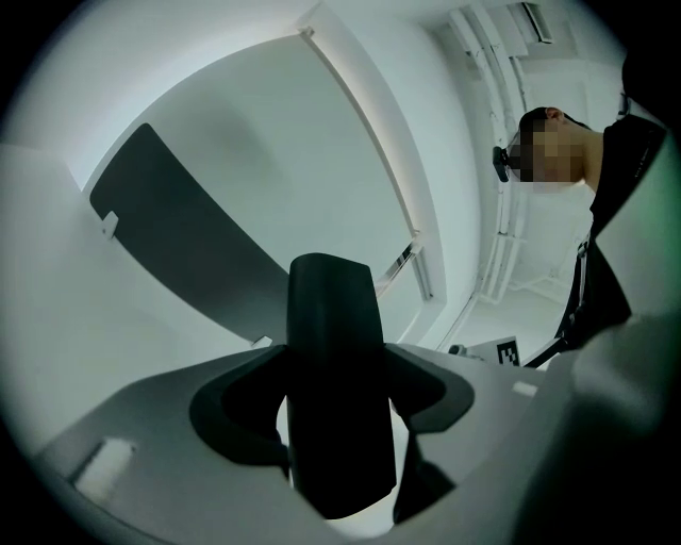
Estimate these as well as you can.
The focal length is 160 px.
The point at column 275, row 317 — depth? [centimetres] Format: JSON
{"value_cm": 45.1}
Seen from the camera, which is farther off, the point at column 460, row 262 or the point at column 442, row 150? Format: JSON
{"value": "point at column 460, row 262"}
Camera distance of the point at column 470, row 226? [centimetres] Format: JSON
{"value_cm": 128.6}
Depth to the point at column 271, row 190, please. [centimetres] Format: JSON
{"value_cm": 49.6}
Is it the point at column 283, row 183 or the point at column 479, row 279 that's farther from the camera? Format: JSON
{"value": "point at column 479, row 279"}
